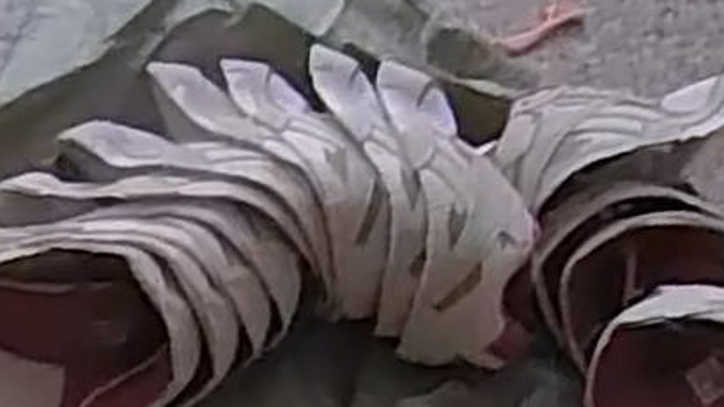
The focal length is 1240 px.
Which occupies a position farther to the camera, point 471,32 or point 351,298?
point 471,32

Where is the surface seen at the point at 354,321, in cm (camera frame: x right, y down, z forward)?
(-0.5, 7.3, 76.5)

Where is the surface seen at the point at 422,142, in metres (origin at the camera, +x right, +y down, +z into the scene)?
(0.035, -0.036, 0.742)

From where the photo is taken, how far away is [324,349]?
2.563 ft

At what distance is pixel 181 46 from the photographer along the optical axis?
79.7cm

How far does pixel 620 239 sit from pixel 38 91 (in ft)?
1.200

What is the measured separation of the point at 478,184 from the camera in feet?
2.411

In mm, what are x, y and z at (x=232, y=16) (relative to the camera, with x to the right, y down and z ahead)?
(-84, -120, 801)

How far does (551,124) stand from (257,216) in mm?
198

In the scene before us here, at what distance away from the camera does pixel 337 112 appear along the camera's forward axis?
74.4 cm

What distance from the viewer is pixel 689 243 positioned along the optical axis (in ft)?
2.463

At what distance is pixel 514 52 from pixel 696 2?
0.503 feet

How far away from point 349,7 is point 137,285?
0.282 m

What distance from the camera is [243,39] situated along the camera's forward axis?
80.3cm

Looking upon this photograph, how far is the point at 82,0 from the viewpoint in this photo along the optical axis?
32.74 inches

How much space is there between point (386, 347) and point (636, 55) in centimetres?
32.5

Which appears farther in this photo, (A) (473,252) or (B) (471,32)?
(B) (471,32)

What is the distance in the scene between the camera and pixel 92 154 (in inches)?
28.84

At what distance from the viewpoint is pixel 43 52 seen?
0.784m

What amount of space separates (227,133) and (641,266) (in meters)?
0.261

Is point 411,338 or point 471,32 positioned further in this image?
point 471,32
